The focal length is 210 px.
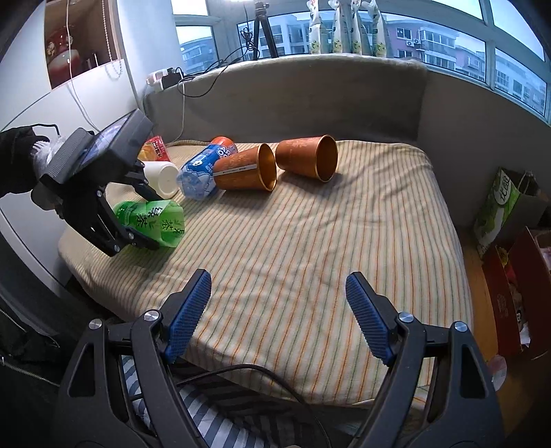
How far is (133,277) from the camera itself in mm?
230

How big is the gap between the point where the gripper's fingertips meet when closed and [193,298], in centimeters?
5.6

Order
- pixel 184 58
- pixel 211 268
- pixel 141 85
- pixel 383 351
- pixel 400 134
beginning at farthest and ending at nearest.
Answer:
pixel 184 58, pixel 141 85, pixel 400 134, pixel 211 268, pixel 383 351

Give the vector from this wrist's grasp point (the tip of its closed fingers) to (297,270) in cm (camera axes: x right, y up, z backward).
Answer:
(2.0, -1.6, -8.4)

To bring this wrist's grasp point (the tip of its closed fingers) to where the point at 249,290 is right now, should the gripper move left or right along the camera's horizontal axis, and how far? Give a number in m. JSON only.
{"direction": "left", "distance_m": 0.028}

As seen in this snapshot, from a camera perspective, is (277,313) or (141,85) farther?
(141,85)

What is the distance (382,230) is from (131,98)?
0.868 meters

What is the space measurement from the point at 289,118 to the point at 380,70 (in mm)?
249

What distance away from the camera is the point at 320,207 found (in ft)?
0.919

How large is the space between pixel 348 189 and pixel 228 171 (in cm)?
18.1

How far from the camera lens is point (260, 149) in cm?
30.8

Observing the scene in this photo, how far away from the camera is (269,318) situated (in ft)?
0.584

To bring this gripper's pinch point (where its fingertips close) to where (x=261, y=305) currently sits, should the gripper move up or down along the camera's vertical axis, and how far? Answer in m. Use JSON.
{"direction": "down", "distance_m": 0.046}

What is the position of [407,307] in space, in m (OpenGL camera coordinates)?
(0.120, -0.081, -0.154)

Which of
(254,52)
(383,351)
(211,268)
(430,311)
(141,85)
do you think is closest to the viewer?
(383,351)

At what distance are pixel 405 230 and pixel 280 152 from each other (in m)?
0.219

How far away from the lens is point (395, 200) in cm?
26.4

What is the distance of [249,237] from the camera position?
0.257 m

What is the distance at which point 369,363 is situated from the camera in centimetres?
12.9

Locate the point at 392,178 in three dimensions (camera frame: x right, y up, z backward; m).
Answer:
(0.185, 0.064, -0.298)

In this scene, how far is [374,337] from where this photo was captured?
7.2 cm

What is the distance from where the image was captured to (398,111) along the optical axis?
0.371m

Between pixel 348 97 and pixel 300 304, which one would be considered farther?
pixel 348 97

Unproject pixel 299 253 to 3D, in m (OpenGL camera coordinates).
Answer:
(0.025, -0.038, -0.230)

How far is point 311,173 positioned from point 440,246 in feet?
0.664

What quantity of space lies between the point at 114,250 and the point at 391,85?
0.547 m
